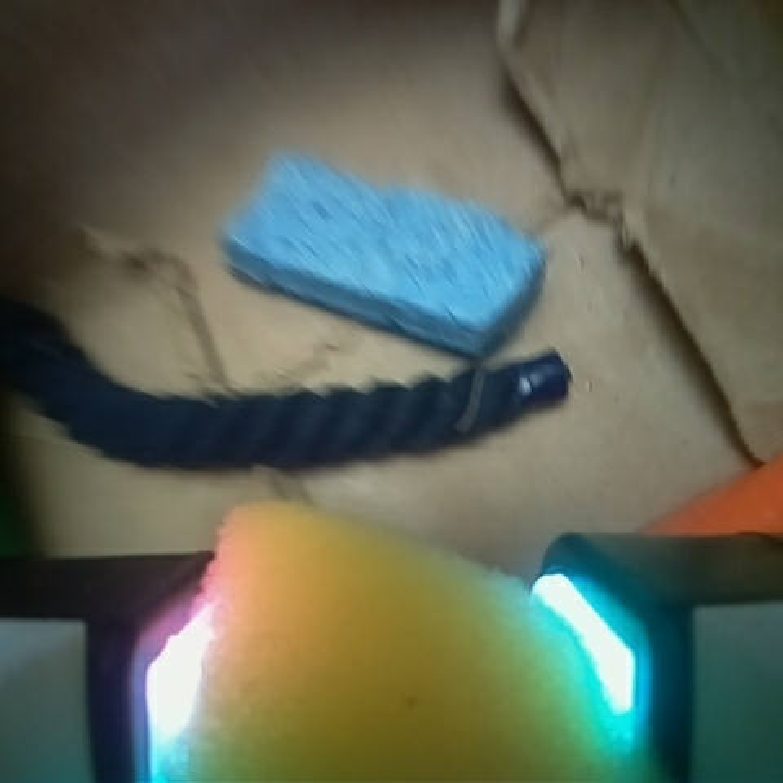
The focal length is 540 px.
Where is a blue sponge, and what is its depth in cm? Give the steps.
Pixel: (418, 265)
Opposite edges: (246, 207), (532, 299)
Size in pixels = √((532 - 246)² + (299 - 207)²) = 300 px
Real size ≈ 7.0 cm
Distance = focal length × real size / size in pixels = 540 × 7.0 / 300 = 12.6 cm
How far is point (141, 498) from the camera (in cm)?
13.9
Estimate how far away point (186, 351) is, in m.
0.142
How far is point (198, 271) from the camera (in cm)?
14.4
